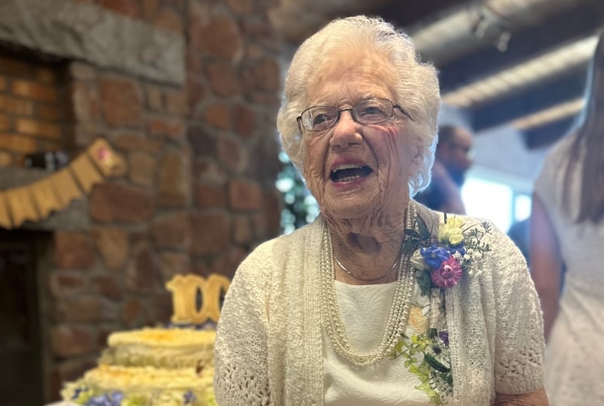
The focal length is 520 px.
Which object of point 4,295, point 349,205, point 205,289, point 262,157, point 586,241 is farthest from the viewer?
point 262,157

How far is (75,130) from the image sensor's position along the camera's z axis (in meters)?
2.23

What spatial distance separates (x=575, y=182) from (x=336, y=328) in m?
0.76

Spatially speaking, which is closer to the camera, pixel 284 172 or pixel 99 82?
pixel 99 82

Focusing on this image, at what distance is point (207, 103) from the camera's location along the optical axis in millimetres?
2813

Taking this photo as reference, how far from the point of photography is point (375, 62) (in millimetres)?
867

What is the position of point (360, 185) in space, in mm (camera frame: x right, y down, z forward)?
(96, -29, 847)

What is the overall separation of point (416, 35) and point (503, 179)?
277 centimetres

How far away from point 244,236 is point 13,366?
4.16ft

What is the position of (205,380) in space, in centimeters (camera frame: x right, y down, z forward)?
(-26, 48, 139)

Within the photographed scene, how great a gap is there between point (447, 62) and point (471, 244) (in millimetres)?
3498

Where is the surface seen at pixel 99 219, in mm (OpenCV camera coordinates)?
(-903, 75, 2311)

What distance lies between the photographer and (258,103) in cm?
305

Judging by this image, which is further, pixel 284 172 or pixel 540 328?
pixel 284 172

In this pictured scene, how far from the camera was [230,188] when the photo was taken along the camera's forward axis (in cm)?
287

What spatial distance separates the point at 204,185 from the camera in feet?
9.06

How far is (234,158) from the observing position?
9.54ft

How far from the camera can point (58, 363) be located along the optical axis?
2175mm

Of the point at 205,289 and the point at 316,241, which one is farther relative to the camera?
the point at 205,289

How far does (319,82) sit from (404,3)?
2.83 metres

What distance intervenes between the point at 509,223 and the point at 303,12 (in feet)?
7.38

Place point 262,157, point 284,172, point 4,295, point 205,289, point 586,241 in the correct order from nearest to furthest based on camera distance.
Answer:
point 586,241
point 205,289
point 4,295
point 262,157
point 284,172

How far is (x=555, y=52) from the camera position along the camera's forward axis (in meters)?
3.67
